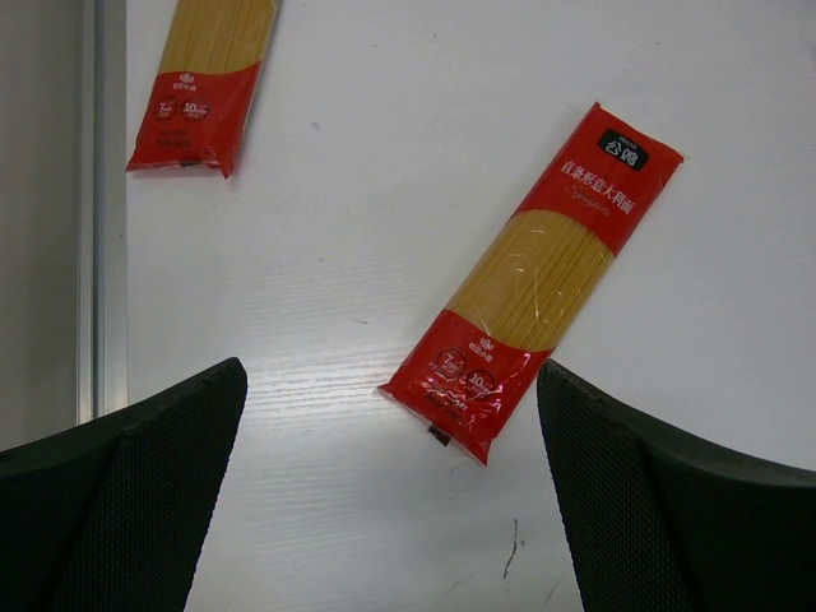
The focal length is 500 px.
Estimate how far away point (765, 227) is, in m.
0.406
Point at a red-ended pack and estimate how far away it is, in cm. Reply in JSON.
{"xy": [463, 379], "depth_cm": 34.4}
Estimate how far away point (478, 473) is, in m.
0.358
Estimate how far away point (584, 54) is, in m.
0.434
